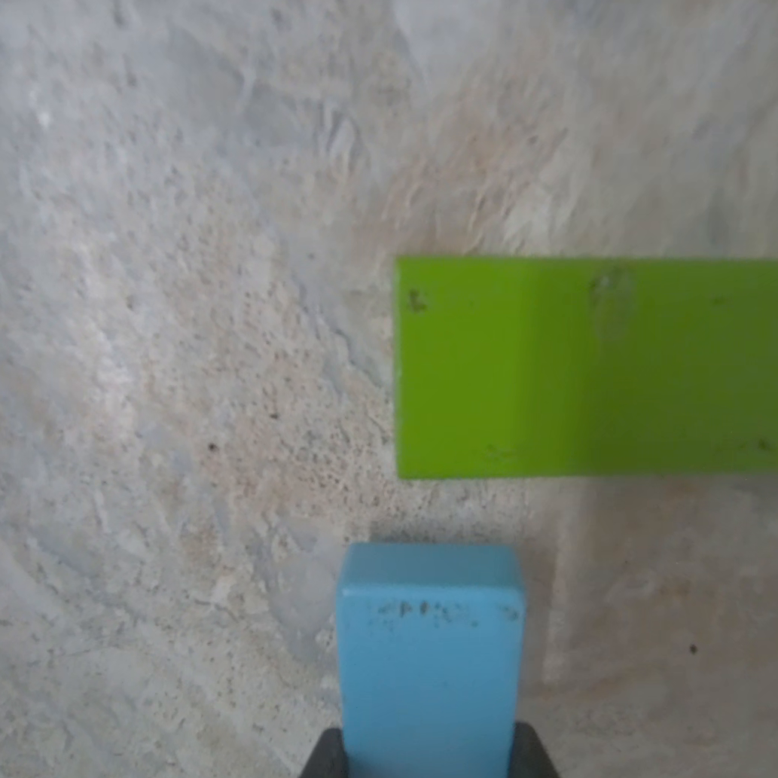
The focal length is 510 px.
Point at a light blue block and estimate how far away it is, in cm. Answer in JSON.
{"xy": [431, 602], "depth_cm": 7.4}
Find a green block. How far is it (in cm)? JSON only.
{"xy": [572, 367], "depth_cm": 7.6}
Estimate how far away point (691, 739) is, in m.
0.12
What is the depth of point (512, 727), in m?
0.08
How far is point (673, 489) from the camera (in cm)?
9.9
